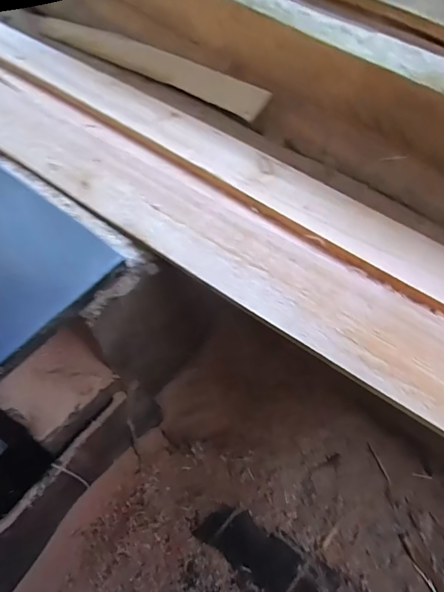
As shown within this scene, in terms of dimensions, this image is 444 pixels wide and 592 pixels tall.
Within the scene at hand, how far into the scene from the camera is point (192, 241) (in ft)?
3.058

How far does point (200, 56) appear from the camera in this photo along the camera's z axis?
56.69 inches

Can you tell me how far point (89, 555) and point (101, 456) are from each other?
0.949ft

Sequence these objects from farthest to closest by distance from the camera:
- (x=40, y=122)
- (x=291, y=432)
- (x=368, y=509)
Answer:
(x=291, y=432)
(x=368, y=509)
(x=40, y=122)

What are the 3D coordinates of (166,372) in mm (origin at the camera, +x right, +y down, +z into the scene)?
(-193, 269, 1484)

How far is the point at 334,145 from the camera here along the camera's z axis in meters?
1.259

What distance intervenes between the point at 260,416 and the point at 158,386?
0.379 meters

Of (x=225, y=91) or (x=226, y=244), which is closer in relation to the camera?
(x=226, y=244)

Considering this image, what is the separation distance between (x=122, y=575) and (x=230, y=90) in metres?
1.464

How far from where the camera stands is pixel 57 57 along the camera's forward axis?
4.611 feet

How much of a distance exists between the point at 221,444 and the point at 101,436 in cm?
41.2

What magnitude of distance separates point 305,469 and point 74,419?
29.56 inches

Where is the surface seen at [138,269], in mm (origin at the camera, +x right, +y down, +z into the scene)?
(-185, -59, 944)

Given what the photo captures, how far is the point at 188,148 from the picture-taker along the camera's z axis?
1147 mm

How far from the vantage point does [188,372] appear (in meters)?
1.519

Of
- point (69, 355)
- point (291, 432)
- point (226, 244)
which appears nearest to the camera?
point (226, 244)

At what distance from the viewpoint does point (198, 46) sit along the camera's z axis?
1426 millimetres

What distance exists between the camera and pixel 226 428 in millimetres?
1494

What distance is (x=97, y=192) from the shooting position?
41.41 inches

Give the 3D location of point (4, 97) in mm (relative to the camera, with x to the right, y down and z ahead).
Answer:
(-648, -590, 1265)

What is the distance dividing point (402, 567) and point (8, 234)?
1.390 m

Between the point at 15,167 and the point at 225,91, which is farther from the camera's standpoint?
the point at 225,91

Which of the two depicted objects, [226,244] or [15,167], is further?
[15,167]
